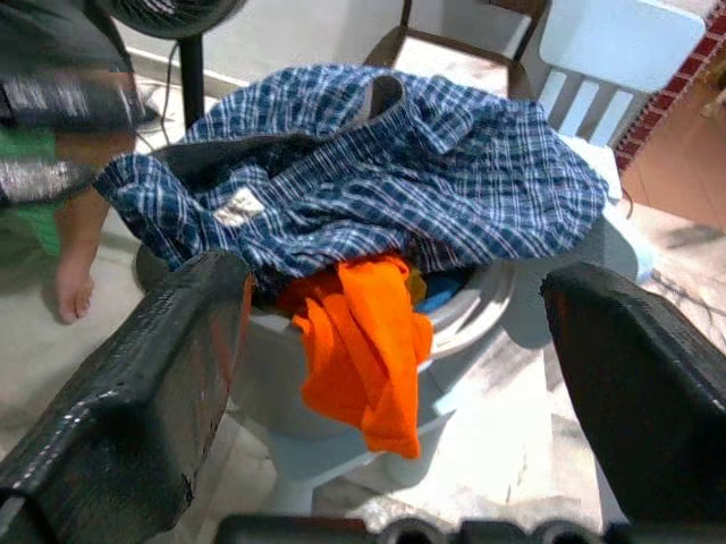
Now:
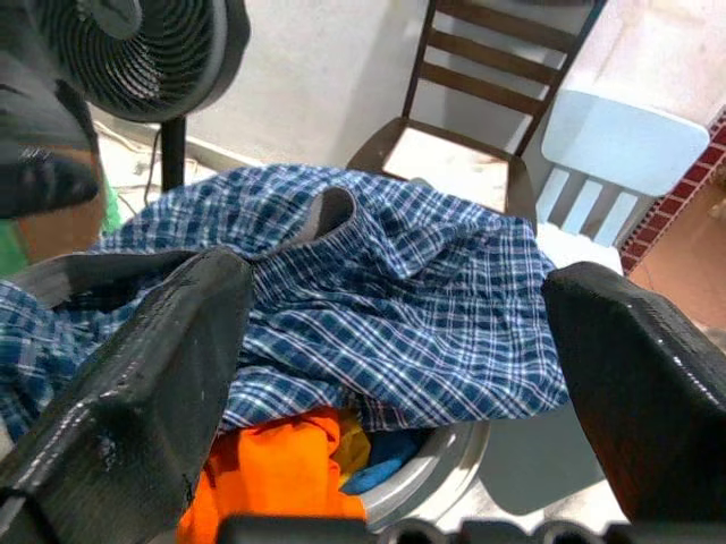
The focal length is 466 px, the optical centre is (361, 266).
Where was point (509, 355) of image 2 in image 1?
[531, 212]
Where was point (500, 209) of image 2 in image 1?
hidden
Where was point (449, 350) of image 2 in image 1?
[482, 211]
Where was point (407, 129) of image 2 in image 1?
[407, 38]
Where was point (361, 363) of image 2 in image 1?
[420, 213]
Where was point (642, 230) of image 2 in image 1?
[636, 128]
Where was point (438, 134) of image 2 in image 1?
[437, 41]
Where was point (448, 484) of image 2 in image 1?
[487, 312]
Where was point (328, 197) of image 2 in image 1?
[377, 85]
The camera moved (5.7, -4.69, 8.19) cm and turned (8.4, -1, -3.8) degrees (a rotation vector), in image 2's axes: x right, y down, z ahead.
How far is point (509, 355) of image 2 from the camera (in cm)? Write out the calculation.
In image 1: (531, 212)
Lens distortion: small
With the camera's turn undone = (531, 212) rotated by (-8.4, 1, 3.8) degrees = (540, 292)
Shift in y = 292 - 355 = -63 px
Pixels from centre = 292 - 266 = 26 px
Depth = (focal length · move down - pixels from centre · move ahead) / shift = (466 · (-4.69) - 26 · 8.19) / (-63) = (-2185.54 - 212.94) / (-63) = -2398.48 / (-63) = 38.1 cm
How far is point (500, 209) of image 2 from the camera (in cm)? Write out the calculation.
In image 1: hidden, so can't triangulate
Depth by eye ≈ 96.7 cm
